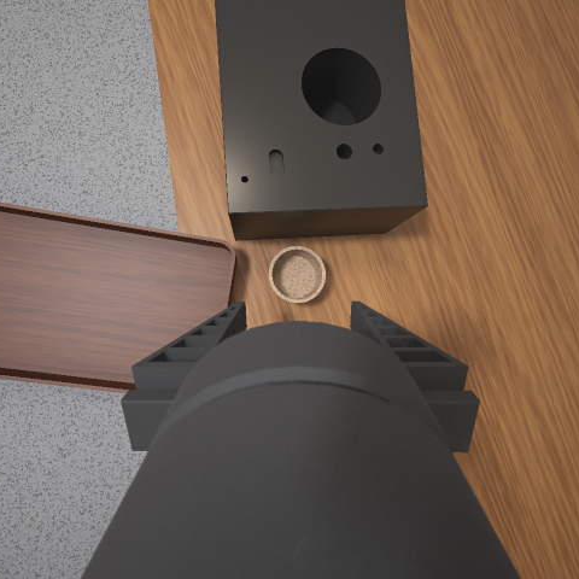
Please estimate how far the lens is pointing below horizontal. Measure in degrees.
Approx. 82°
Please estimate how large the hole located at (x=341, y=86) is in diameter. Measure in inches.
Approx. 2 in
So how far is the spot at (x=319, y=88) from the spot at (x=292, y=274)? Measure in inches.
Approx. 5 in
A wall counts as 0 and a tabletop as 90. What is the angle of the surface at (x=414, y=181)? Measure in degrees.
Approx. 90°
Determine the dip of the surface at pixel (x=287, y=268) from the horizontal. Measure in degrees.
Approx. 0°
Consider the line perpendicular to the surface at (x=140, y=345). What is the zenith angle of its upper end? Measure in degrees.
Approx. 0°
